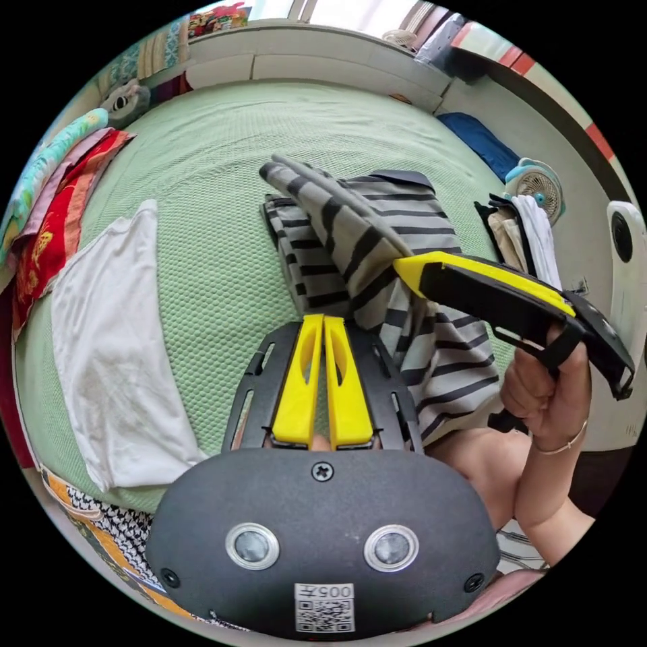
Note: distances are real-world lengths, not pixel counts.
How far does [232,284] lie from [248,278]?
0.018 meters

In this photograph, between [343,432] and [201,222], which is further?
[201,222]

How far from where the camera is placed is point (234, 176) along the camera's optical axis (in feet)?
0.708

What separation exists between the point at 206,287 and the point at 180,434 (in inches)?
6.37

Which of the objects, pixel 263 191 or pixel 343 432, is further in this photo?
pixel 263 191

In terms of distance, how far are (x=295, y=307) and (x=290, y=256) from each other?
57mm

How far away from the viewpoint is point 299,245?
20.0cm

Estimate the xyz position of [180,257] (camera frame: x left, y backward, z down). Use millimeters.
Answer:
(174, -179, -86)

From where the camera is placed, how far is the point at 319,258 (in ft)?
0.659

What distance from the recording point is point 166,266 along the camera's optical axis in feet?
0.572

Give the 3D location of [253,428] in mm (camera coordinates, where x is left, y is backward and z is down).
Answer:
(27, -62, 37)

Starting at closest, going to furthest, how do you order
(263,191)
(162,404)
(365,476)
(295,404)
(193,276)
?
(365,476), (295,404), (162,404), (193,276), (263,191)

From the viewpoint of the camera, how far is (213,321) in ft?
0.583

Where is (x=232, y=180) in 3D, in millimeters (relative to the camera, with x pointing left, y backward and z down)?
(139, -214, -223)

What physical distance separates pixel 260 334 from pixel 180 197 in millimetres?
251

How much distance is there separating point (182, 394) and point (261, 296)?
138mm

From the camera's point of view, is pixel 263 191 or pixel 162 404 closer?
pixel 162 404

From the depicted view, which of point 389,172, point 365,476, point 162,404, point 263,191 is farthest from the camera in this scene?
point 389,172

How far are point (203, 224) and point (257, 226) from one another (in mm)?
75

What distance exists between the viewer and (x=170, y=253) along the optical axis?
17.8cm

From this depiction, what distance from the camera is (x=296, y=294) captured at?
19.8 cm

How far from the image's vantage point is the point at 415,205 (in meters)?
0.259

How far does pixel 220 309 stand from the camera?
181 millimetres
